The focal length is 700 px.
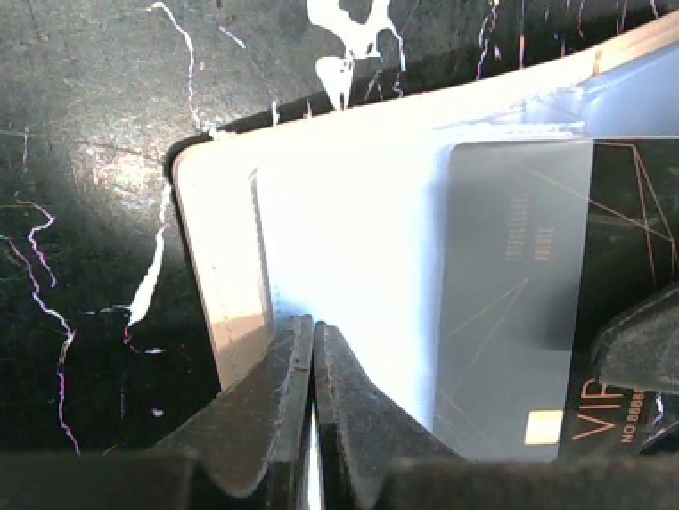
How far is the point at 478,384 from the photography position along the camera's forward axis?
6.38 inches

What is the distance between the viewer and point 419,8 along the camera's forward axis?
0.490 feet

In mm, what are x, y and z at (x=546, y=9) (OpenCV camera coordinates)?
(50, -59, 170)

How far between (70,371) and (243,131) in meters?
0.056

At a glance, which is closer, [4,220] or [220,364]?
[4,220]

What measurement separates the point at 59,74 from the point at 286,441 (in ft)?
0.235

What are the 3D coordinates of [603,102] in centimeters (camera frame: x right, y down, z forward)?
(6.8, -3.9, 18.1)

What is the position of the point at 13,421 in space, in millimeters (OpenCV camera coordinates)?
(-60, 31, 126)

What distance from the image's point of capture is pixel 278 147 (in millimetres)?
136

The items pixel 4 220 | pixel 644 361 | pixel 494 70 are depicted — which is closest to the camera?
pixel 4 220

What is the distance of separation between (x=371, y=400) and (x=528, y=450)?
0.087 m

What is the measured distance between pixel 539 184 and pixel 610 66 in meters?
0.063

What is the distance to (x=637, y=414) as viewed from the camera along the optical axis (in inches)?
6.44

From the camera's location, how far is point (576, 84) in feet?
0.581

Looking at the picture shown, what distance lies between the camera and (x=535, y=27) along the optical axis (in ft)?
0.558

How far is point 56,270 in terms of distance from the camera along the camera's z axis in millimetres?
123

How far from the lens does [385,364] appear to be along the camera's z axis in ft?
0.528

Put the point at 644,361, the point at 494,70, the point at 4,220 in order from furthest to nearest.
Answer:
the point at 494,70 > the point at 644,361 > the point at 4,220

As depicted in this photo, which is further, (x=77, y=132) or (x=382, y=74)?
(x=382, y=74)

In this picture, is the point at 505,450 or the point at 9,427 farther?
the point at 505,450

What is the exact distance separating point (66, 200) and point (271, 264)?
0.137 feet

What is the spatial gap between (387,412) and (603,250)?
7.4 centimetres

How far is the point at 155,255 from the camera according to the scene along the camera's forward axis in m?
0.133
